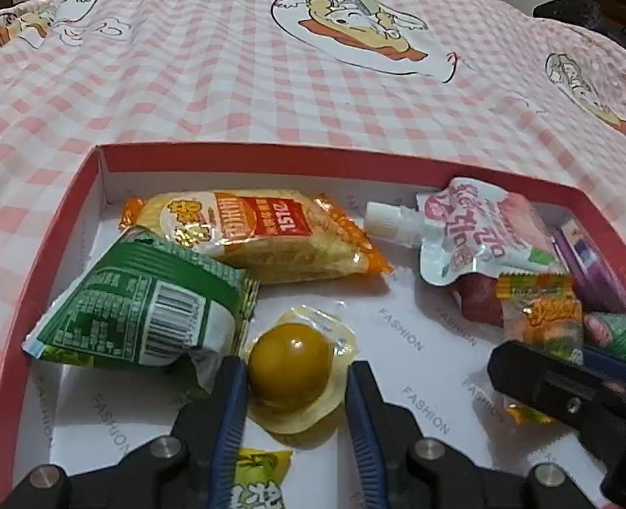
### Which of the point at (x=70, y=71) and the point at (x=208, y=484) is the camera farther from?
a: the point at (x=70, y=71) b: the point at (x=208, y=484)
a

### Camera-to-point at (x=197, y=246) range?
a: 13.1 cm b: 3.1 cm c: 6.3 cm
a

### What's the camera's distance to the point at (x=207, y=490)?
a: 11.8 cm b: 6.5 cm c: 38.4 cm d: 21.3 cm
b

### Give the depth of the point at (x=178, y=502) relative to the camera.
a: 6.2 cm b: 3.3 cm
a

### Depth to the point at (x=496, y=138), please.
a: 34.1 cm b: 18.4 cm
a

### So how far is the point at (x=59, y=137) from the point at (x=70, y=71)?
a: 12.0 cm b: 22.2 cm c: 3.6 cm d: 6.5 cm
a

